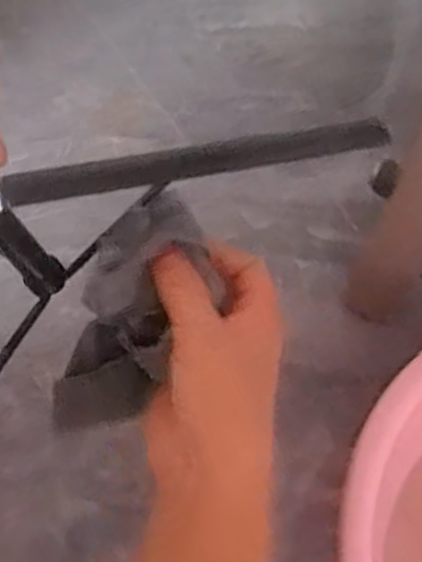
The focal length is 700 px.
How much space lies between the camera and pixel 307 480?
0.594m

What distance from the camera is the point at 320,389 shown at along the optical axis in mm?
632

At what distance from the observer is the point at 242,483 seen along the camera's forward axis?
0.308 meters

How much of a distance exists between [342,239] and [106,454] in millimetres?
296

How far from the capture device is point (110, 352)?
38.1 cm

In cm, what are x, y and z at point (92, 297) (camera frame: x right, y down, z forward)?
(-5.7, 0.8, 33.2)

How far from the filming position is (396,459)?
571 millimetres

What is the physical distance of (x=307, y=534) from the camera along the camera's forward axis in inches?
22.66

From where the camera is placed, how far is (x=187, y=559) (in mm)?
296

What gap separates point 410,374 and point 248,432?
9.17 inches

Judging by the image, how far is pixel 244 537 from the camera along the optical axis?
0.296 meters

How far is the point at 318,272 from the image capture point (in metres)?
0.682

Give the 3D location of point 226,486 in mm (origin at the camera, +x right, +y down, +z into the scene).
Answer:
(5, 83, 309)

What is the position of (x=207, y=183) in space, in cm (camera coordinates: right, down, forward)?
(-0.4, -9.7, 69.0)
